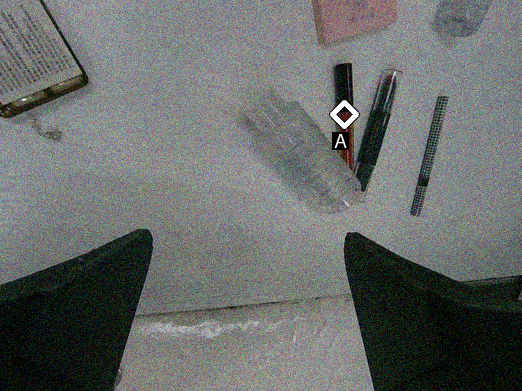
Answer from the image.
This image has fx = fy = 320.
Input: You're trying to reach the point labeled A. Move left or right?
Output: Right
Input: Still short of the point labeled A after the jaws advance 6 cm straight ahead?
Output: Yes
